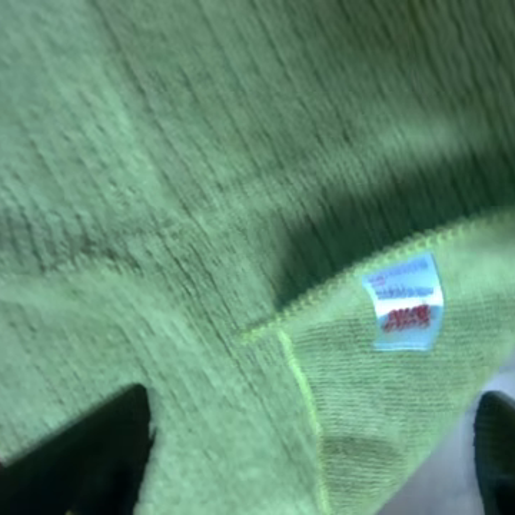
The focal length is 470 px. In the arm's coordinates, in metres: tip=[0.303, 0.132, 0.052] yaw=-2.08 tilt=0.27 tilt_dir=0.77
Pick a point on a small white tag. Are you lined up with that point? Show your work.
Small white tag: pixel (404, 286)
Spot straight below the gripper: (361, 299)
Gap right in the picture ≈ 0.013 m
Gap up in the picture ≈ 0.006 m
Picture right, in the arm's axes = (cos(yaw), sin(yaw)) = (cos(-2.08), sin(-2.08)) = (-0.487, -0.873)
Picture up, in the arm's axes = (-sin(yaw), cos(yaw)) = (0.873, -0.487)
Move = gap right * picture right + gap up * picture up = 0.013 * (-0.487, -0.873) + 0.006 * (0.873, -0.487) = (-0.001, -0.014) m
Target = tip + move = (0.303, 0.132) + (-0.001, -0.014) = (0.302, 0.118) m
Distance to move = sqrt((-0.001)^2 + (-0.014)^2) = 0.014 m
Lined up (within 0.02 m)? 0.014 < 0.02, so yes
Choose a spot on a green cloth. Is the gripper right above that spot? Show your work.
Green cloth: pixel (152, 165)
Spot straight below the gripper: (361, 299)
Gap right in the picture ≈ -0.072 m
Gap up in the picture ≈ 0.040 m
Picture right, in the arm's axes = (cos(yaw), sin(yaw)) = (cos(-2.08), sin(-2.08)) = (-0.487, -0.873)
Picture up, in the arm's axes = (-sin(yaw), cos(yaw)) = (0.873, -0.487)
Move = gap right * picture right + gap up * picture up = -0.072 * (-0.487, -0.873) + 0.040 * (0.873, -0.487) = (0.070, 0.043) m
Target = tip + move = (0.303, 0.132) + (0.070, 0.043) = (0.373, 0.175) m
Distance to move = sqrt(0.070^2 + 0.043^2) = 0.082 m
Lined up (within 0.02 m)? 0.082 >= 0.02, so no
